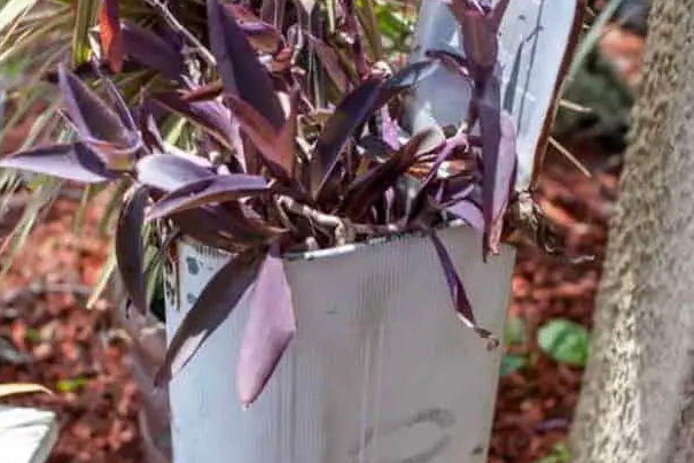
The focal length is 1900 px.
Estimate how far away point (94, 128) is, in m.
1.288
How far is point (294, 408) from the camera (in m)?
1.373
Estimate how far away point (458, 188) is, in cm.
132.1
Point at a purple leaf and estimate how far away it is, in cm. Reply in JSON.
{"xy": [265, 330], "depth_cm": 121.7}
